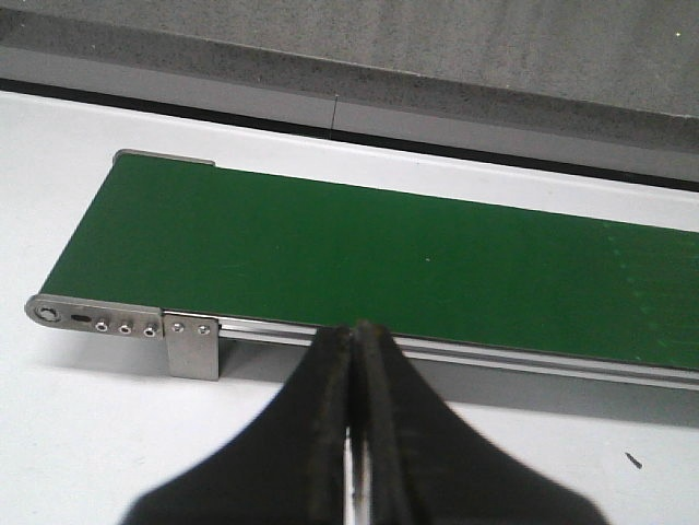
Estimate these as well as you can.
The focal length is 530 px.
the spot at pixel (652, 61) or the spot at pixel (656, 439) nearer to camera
the spot at pixel (656, 439)

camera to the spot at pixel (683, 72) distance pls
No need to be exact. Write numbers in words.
sixty-six centimetres

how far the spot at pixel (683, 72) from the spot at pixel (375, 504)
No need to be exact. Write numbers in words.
seventy-five centimetres

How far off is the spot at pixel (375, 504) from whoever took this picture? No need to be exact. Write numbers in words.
eight centimetres

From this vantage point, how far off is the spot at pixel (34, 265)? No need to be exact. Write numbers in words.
forty-three centimetres

